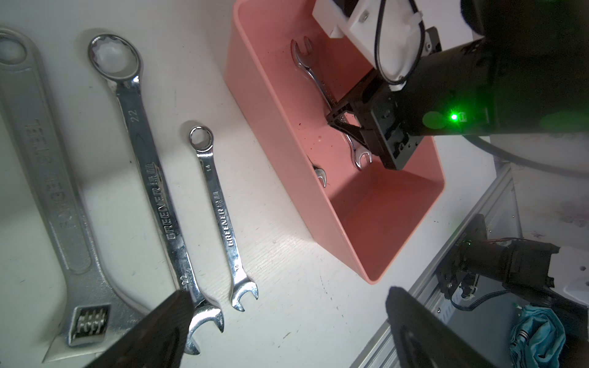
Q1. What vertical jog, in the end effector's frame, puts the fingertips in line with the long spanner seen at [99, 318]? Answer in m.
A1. It's 0.067m down.

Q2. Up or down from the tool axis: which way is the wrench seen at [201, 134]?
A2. It's up in the gripper's frame.

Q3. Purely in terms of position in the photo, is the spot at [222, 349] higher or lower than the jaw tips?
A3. In the photo, the spot at [222, 349] appears lower than the jaw tips.

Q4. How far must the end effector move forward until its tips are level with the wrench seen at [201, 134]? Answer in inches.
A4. The wrench seen at [201, 134]: 5.0in.

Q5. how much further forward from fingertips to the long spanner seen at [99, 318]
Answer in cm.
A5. Still 3.1cm.

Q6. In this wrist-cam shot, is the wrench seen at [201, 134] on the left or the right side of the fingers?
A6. The answer is left.

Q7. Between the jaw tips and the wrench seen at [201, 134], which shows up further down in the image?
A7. The jaw tips are further down in the image.

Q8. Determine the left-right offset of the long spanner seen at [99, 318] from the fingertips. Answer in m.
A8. Around 0.144m left.

